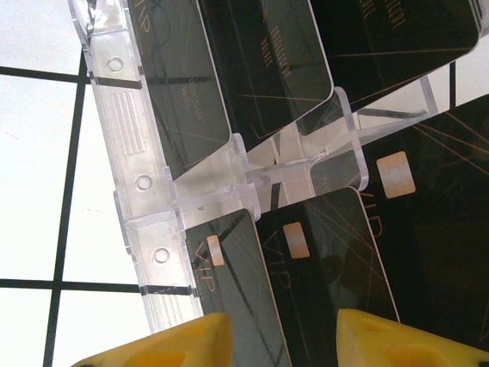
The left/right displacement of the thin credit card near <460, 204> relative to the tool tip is 1.6 inches right.
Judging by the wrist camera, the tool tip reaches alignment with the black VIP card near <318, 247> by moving up.
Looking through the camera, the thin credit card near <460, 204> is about 3.0 inches away.
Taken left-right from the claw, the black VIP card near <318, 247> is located 0.4 inches right.
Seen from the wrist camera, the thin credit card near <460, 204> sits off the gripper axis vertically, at 1.5 inches up.
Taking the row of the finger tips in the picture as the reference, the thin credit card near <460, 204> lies above it.
